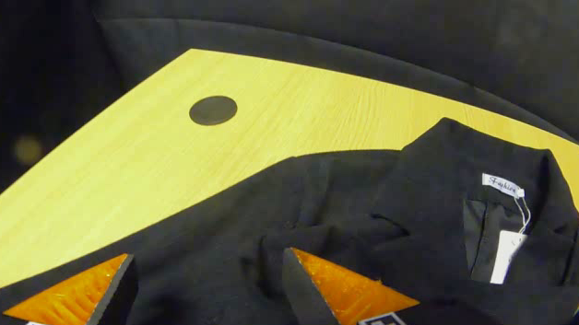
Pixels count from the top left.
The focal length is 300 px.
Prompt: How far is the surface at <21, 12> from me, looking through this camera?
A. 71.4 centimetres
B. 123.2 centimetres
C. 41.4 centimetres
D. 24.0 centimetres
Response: C

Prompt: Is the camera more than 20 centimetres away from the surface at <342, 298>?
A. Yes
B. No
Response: B

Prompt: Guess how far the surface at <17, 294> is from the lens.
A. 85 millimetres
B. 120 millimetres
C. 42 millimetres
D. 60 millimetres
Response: B

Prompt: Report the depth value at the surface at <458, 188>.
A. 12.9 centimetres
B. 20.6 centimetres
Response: B

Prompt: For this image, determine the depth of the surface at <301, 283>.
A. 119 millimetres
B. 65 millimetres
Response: A

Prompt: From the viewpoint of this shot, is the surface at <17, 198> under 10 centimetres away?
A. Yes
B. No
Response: B

